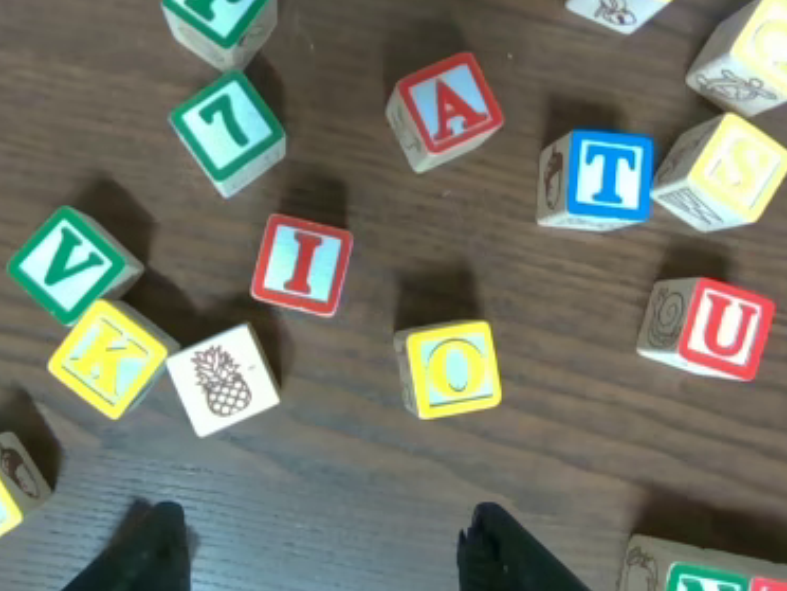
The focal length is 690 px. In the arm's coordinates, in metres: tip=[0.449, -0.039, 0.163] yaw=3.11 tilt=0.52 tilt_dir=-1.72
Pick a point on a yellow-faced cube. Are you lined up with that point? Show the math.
Yellow-faced cube: pixel (445, 352)
Going straight down, the gripper lands at: (286, 412)
Offset right in the picture ≈ 0.053 m
Offset up in the picture ≈ 0.025 m
Picture right, in the arm's axes = (cos(yaw), sin(yaw)) = (cos(3.11), sin(3.11)) = (-1.000, 0.032)
Picture up, in the arm's axes = (-sin(yaw), cos(yaw)) = (-0.032, -1.000)
Move = offset right · picture right + offset up · picture up = 0.053 · (-1.000, 0.032) + 0.025 · (-0.032, -1.000) = (-0.054, -0.023) m
New position = tip + move = (0.449, -0.039) + (-0.054, -0.023) = (0.395, -0.062) m
Length of the move = √((-0.054)² + (-0.023)²) = 0.059 m
Lined up (within 0.02 m)? 0.059 ≥ 0.02, so no
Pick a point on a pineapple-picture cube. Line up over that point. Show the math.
Pineapple-picture cube: pixel (218, 369)
Going straight down, the gripper lands at: (286, 412)
Offset right in the picture ≈ -0.024 m
Offset up in the picture ≈ 0.017 m
Picture right, in the arm's axes = (cos(yaw), sin(yaw)) = (cos(3.11), sin(3.11)) = (-1.000, 0.032)
Picture up, in the arm's axes = (-sin(yaw), cos(yaw)) = (-0.032, -1.000)
Move = offset right · picture right + offset up · picture up = -0.024 · (-1.000, 0.032) + 0.017 · (-0.032, -1.000) = (0.023, -0.018) m
New position = tip + move = (0.449, -0.039) + (0.023, -0.018) = (0.472, -0.057) m
Length of the move = √(0.023² + (-0.018)²) = 0.029 m
Lined up to begin with (within 0.02 m)? 0.029 ≥ 0.02, so no
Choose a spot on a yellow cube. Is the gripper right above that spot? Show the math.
Yellow cube: pixel (726, 164)
Going straight down, the gripper lands at: (286, 412)
Offset right in the picture ≈ 0.154 m
Offset up in the picture ≈ 0.092 m
Picture right, in the arm's axes = (cos(yaw), sin(yaw)) = (cos(3.11), sin(3.11)) = (-1.000, 0.032)
Picture up, in the arm's axes = (-sin(yaw), cos(yaw)) = (-0.032, -1.000)
Move = offset right · picture right + offset up · picture up = 0.154 · (-1.000, 0.032) + 0.092 · (-0.032, -1.000) = (-0.157, -0.087) m
New position = tip + move = (0.449, -0.039) + (-0.157, -0.087) = (0.292, -0.126) m
Length of the move = √((-0.157)² + (-0.087)²) = 0.179 m
Lined up (within 0.02 m)? 0.179 ≥ 0.02, so no
